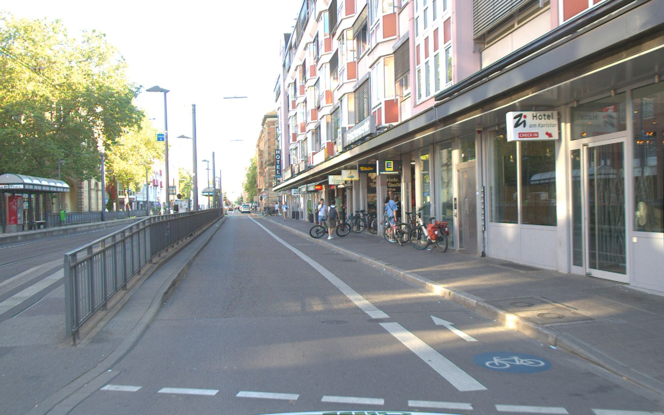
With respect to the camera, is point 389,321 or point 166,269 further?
point 166,269

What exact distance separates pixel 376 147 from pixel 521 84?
9998 millimetres

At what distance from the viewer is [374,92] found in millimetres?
22395

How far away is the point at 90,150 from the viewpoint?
62.5 m

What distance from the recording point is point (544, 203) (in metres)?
13.7

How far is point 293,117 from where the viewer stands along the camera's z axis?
54.0m

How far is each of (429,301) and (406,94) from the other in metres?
12.0

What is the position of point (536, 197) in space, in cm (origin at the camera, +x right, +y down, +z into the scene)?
(493, -16, 1380)

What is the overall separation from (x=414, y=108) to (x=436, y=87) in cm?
158

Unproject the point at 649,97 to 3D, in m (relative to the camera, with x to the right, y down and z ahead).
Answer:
(5.88, -1.91, 10.50)

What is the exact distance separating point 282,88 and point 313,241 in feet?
127

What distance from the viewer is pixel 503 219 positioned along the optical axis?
13616 millimetres

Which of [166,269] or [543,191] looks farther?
[543,191]

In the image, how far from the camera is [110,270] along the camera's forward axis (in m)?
8.01

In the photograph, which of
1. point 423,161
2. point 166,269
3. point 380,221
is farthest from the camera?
point 380,221

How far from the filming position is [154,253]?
12.2 meters

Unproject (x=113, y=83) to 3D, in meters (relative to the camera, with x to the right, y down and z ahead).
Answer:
(-23.96, -12.31, 59.77)

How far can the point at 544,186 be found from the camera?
13721 mm

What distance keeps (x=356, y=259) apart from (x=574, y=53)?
30.1ft

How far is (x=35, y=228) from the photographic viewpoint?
112 feet

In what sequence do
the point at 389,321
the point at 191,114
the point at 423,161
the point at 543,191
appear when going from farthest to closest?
the point at 191,114 → the point at 423,161 → the point at 543,191 → the point at 389,321

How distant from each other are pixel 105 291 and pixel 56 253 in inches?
593

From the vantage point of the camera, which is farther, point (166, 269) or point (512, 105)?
point (166, 269)
